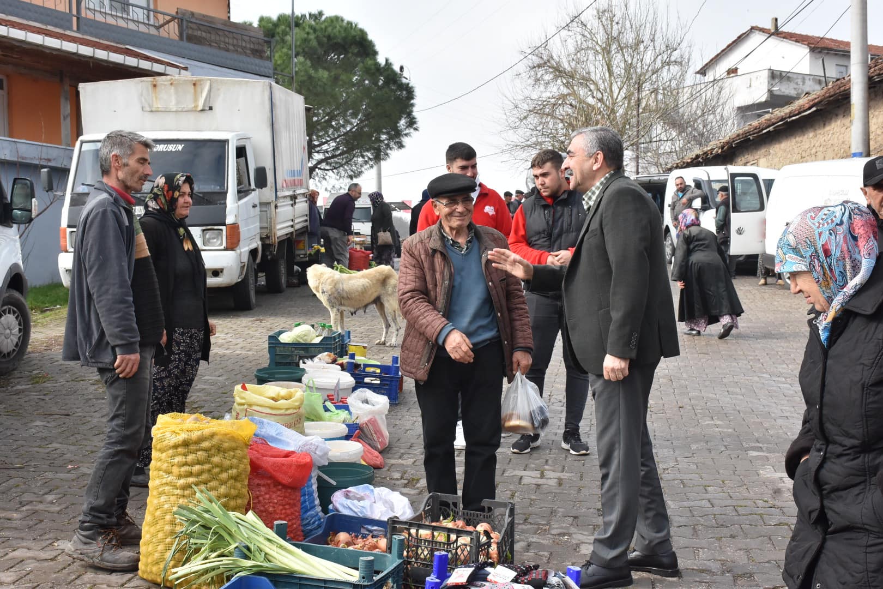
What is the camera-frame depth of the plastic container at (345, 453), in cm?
576.2
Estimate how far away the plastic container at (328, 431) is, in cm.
606.6
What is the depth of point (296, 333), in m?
8.828
